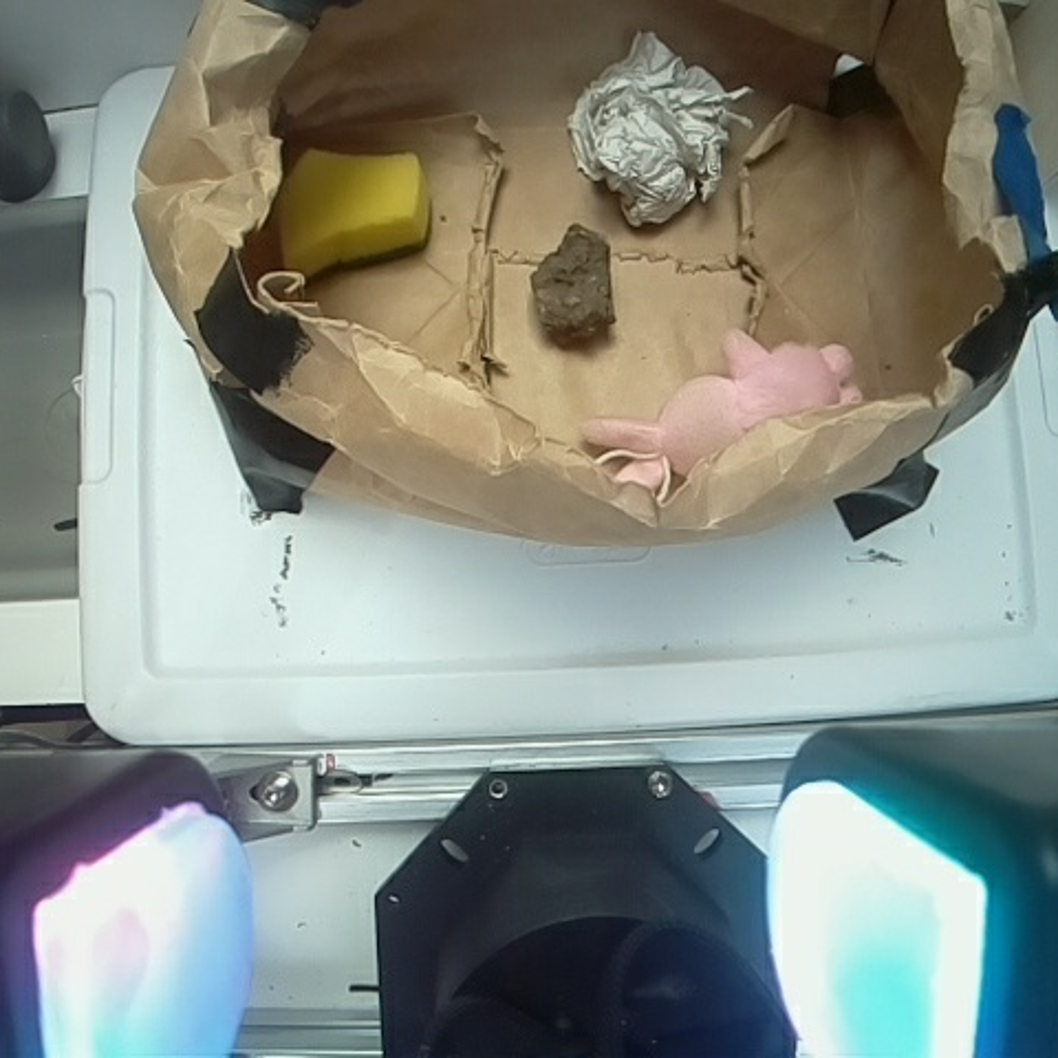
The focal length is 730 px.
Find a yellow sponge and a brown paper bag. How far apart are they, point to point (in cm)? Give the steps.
Yellow sponge: pixel (349, 208), depth ≈ 26.8 cm
Brown paper bag: pixel (858, 230), depth ≈ 28.9 cm
Difference across the image ≈ 20.4 cm
Depth difference = 28.9 − 26.8 = 2.1 cm
Straight-line distance = √(difference across the image² + depth difference²) = √(20.4² + 2.1²) = 20.5 cm
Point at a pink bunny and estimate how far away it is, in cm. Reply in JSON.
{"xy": [790, 380], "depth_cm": 24.3}
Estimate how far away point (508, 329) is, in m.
0.288
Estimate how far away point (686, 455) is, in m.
0.255
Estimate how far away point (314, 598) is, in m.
0.282
